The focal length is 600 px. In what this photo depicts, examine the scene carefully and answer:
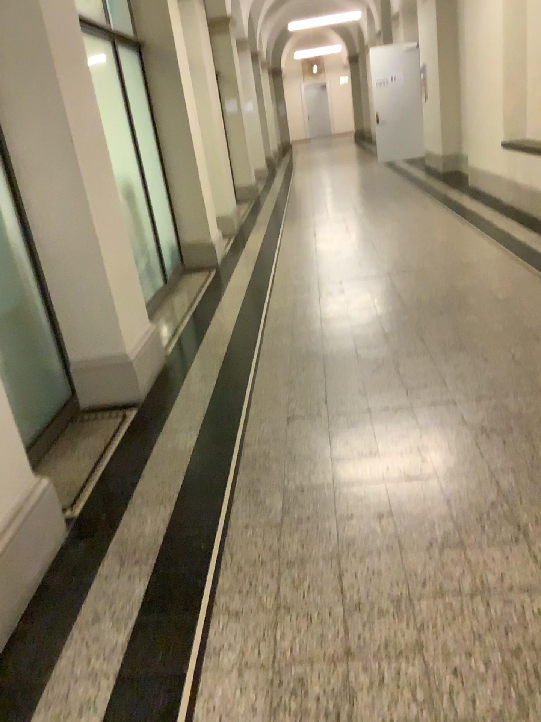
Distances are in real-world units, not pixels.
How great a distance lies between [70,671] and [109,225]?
2325mm

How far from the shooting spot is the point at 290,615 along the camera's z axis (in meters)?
1.82

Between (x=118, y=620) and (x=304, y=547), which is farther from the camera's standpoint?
(x=304, y=547)

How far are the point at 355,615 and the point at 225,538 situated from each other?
610 mm

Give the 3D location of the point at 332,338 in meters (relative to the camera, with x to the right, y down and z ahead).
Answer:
(0.43, -0.10, 4.07)

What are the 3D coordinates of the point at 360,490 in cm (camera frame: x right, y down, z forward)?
(36, 55, 238)

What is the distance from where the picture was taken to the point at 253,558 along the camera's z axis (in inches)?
82.4

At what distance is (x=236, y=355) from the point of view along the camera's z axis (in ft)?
13.2

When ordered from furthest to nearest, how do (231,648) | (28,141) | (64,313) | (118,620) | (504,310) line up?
(504,310)
(64,313)
(28,141)
(118,620)
(231,648)

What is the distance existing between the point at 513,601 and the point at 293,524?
2.62ft

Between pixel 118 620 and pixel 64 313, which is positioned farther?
pixel 64 313

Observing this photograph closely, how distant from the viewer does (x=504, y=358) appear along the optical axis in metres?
3.37

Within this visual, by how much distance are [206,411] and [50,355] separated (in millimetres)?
885

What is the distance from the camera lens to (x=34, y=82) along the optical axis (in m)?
2.83

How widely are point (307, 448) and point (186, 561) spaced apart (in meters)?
0.84

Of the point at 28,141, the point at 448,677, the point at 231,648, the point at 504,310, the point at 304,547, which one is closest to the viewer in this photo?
the point at 448,677

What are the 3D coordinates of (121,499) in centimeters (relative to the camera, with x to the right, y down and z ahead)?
(-64, 63, 257)

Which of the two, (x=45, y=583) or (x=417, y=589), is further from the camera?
(x=45, y=583)

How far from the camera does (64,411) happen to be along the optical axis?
3.31 m

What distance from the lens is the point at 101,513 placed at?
2.49 meters

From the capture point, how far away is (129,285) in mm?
3537

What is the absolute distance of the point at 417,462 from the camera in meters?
2.51

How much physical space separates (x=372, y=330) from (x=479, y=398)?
1.27 metres
